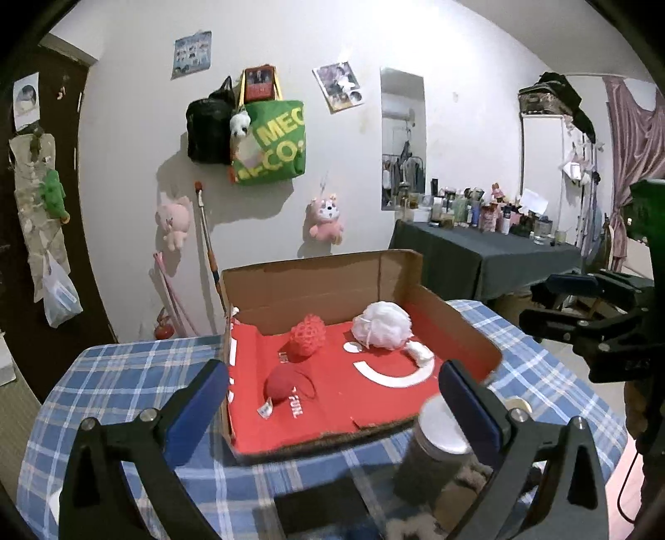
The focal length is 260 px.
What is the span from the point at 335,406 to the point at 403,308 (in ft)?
0.927

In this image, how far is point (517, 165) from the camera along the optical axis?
147.5cm

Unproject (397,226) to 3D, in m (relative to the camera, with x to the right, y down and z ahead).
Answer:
(0.366, -0.353, 1.398)

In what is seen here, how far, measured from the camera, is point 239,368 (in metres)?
0.334

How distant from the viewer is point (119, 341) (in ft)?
3.991

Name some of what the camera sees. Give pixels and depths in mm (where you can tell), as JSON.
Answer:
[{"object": "open cardboard box", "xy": [324, 283], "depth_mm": 455}, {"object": "dark-clothed side table", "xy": [491, 258], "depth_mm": 828}, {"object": "lidded jar", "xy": [441, 449], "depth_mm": 134}, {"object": "white mesh puff", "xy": [385, 324]}, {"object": "red mesh ball", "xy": [308, 335]}, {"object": "tag", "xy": [265, 409], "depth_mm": 291}]

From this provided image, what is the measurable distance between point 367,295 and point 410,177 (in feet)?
3.715

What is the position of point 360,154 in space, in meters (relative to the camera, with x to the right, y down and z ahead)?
(0.147, -0.706, 1.207)

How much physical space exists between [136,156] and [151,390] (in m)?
1.231

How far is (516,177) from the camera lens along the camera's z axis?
152.0cm

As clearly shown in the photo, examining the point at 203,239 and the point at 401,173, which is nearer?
the point at 203,239

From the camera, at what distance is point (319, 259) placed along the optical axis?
43.4 centimetres

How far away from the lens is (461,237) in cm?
106.4

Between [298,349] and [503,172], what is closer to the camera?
[298,349]

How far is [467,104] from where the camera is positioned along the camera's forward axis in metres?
1.191

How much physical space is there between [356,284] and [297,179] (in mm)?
917

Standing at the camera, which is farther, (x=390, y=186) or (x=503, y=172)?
(x=503, y=172)

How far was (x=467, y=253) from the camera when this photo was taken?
0.882m
